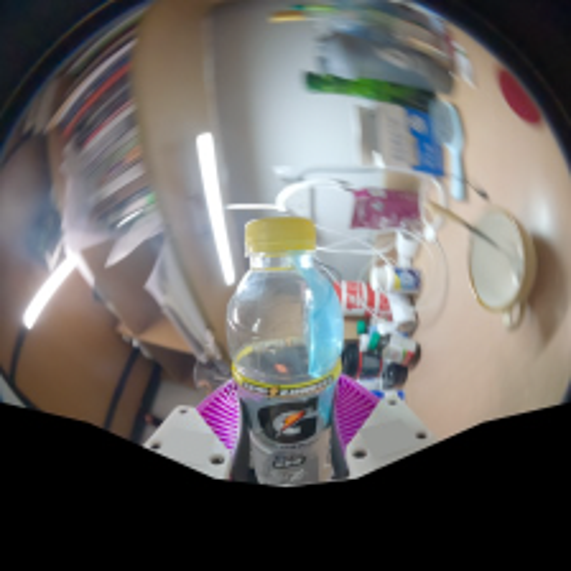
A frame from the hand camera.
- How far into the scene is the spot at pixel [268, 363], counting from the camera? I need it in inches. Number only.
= 3.4
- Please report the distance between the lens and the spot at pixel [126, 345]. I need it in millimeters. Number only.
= 747
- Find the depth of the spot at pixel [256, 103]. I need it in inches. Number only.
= 17.7
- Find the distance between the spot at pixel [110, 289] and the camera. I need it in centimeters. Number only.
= 50.0
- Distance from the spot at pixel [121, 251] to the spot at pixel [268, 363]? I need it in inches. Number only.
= 19.6
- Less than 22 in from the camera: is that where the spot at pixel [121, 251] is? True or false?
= True.
